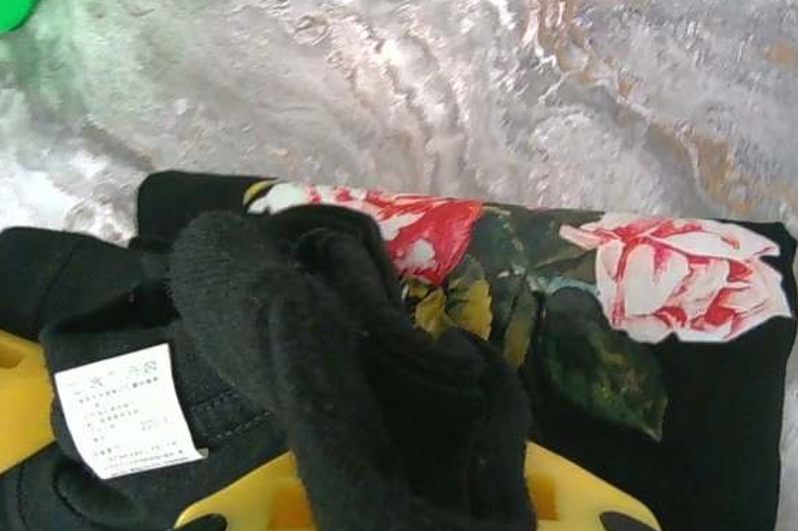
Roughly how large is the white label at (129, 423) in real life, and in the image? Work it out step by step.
Actual size ~ 2.6 cm
Endpoints: (112, 357), (142, 470)
Size in pixels = sqrt((142 - 112)**2 + (470 - 357)**2) = 117 px
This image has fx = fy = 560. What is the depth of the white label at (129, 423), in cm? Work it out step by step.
Depth = focal length * actual size / size in pixels = 560 * 2.6 / 117 = 12.4 cm
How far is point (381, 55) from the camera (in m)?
0.255
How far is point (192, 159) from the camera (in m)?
0.301
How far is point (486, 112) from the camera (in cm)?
22.6
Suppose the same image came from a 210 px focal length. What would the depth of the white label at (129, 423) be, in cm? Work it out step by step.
Depth = focal length * actual size / size in pixels = 210 * 2.6 / 117 = 4.7 cm
